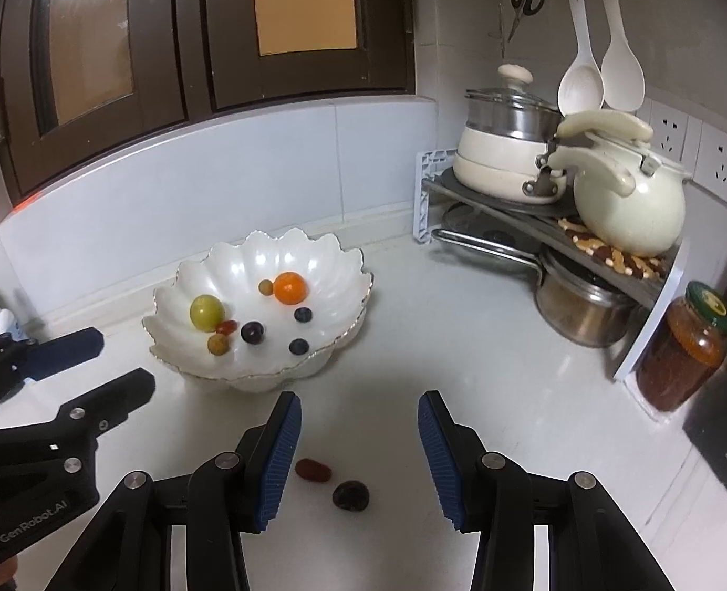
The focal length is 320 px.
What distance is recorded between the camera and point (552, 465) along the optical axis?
236mm

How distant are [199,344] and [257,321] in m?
0.085

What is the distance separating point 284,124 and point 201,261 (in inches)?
9.10

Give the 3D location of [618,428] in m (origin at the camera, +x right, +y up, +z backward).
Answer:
(0.281, -0.141, -0.250)

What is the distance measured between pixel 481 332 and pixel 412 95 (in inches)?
16.89

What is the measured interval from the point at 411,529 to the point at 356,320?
19.4 centimetres

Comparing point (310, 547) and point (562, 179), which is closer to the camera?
point (310, 547)

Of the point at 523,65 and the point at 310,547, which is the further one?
the point at 523,65

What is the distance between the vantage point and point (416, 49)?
1.495 ft

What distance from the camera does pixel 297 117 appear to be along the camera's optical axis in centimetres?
40.9

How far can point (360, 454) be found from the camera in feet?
0.871

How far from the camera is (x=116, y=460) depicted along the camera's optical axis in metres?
0.240

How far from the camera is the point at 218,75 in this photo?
14.56 inches

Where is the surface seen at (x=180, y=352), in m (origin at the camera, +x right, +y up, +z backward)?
(-0.214, -0.065, -0.333)

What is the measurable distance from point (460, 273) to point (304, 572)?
17.29 inches

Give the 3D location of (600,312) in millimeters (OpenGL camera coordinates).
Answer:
(283, -17, -313)

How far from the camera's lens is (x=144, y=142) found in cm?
36.1

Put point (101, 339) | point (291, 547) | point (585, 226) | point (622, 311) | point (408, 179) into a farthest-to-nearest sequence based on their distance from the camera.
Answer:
point (408, 179)
point (585, 226)
point (622, 311)
point (291, 547)
point (101, 339)

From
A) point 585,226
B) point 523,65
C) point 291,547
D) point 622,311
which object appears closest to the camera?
point 291,547

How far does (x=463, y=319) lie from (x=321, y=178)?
29.7 cm

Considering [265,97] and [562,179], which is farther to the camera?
[265,97]

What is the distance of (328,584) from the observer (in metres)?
0.170

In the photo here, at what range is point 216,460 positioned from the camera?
71 millimetres
